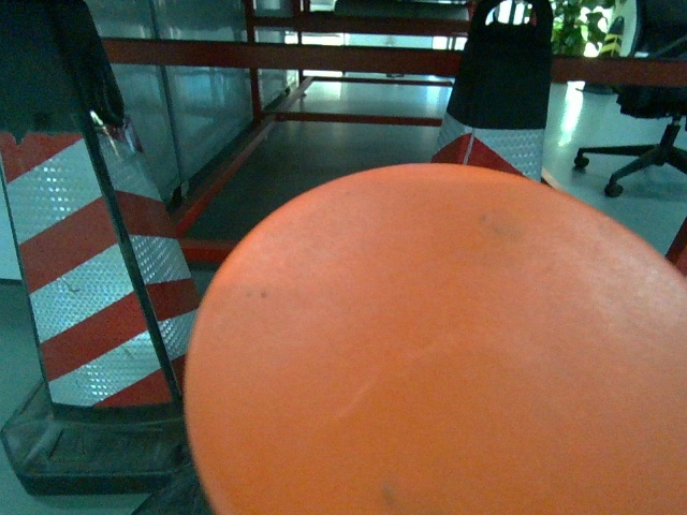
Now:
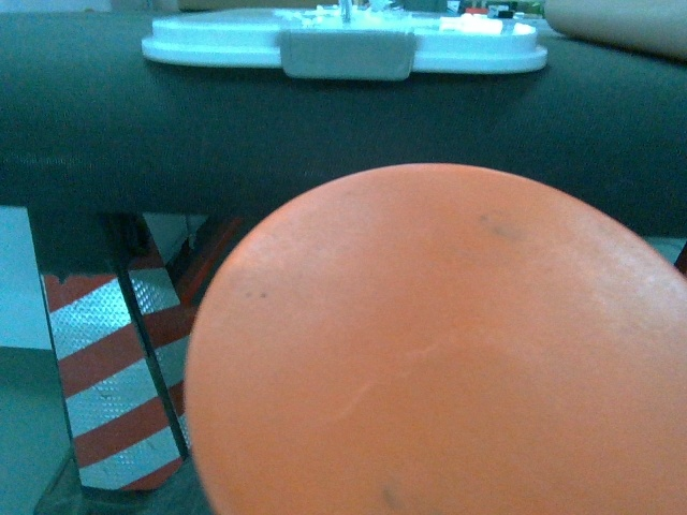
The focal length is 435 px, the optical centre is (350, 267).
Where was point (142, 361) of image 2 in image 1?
[115, 247]
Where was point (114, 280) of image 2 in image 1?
[80, 141]
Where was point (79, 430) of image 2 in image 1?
[47, 334]
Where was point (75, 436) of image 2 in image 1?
[42, 341]
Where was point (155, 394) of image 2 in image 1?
[130, 289]
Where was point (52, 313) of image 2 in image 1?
[9, 184]
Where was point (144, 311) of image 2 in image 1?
[117, 187]
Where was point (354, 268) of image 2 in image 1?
moved
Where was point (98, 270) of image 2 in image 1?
[60, 127]
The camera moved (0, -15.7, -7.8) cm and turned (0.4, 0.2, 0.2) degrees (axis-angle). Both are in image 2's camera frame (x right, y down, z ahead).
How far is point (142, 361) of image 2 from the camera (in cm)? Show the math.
Same point in image 1: (115, 247)
Lens distortion: small
With the camera's turn undone = (115, 247) rotated by (-0.4, -0.2, -0.2) degrees = (113, 251)
Parallax in y = 251 − 361 = -110 px
Pixels from centre = 251 − 267 = -16 px
Depth = (focal length × move down − pixels from centre × move ahead) ÷ parallax = (435 × (-15.7) − (-16) × (-7.8)) ÷ (-110) = (-6829.5 − 124.8) ÷ (-110) = -6954.3 ÷ (-110) = 63.2 cm
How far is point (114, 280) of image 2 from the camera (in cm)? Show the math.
Same point in image 1: (80, 141)
Lens distortion: small
With the camera's turn undone = (80, 141) rotated by (-0.4, -0.2, -0.2) degrees = (78, 145)
Parallax in y = 145 − 280 = -135 px
Pixels from centre = 145 − 267 = -122 px
Depth = (focal length × move down − pixels from centre × move ahead) ÷ parallax = (435 × (-15.7) − (-122) × (-7.8)) ÷ (-135) = (-6829.5 − 951.6) ÷ (-135) = -7781.1 ÷ (-135) = 57.6 cm
